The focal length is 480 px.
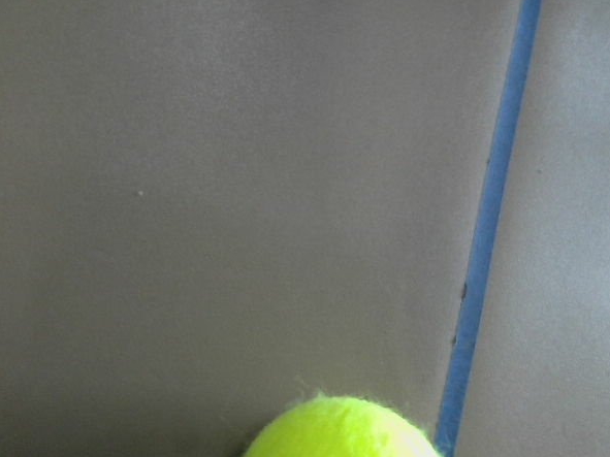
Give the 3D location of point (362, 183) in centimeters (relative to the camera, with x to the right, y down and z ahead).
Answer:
(2.3, -1.8, 18.8)

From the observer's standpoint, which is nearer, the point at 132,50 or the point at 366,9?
the point at 132,50

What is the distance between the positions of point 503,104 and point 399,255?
0.083 meters

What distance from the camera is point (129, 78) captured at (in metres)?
0.164

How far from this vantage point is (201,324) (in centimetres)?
16.8

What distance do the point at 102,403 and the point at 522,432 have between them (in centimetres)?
16.8

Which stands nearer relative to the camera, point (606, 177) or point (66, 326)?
point (66, 326)

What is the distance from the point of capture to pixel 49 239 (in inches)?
6.09

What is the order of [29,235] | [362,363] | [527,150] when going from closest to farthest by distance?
[29,235]
[362,363]
[527,150]

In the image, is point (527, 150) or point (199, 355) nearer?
point (199, 355)

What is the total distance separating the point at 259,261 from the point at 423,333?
0.073m

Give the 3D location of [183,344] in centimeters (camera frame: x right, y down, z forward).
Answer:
(-4.2, 4.0, 16.6)

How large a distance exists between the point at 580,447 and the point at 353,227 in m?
0.144

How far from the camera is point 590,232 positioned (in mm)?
220

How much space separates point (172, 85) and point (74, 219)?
0.188ft

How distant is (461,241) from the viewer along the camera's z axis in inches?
7.87

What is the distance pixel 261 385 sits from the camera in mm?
173

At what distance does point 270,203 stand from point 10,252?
0.286 ft

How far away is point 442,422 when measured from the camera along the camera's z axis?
0.632 feet

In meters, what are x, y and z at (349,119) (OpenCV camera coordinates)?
(0.017, -0.043, 0.188)

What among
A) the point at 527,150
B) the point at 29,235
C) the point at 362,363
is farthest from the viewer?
the point at 527,150

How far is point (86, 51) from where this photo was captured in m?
0.160

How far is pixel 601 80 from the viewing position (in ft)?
0.741
